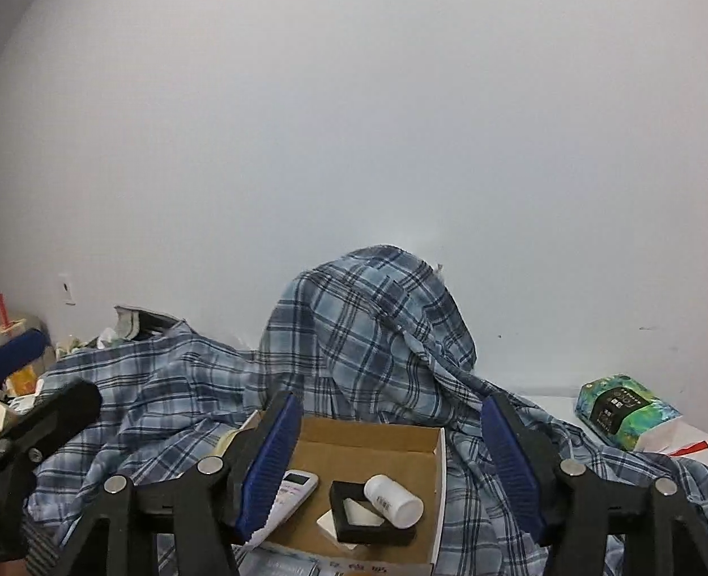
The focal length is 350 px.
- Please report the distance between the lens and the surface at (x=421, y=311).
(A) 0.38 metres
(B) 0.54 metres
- A
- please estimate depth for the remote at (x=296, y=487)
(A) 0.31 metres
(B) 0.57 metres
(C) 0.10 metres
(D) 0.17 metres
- A
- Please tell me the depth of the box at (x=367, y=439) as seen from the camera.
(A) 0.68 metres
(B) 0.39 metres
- B
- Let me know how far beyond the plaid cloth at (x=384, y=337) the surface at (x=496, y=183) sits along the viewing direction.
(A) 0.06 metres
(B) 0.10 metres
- A
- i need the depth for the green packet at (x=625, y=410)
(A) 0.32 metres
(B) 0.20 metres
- A
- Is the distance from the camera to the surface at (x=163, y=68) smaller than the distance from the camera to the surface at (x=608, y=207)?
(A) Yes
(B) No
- B
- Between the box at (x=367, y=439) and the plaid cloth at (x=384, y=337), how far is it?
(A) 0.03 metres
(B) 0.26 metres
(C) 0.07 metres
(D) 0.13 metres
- D
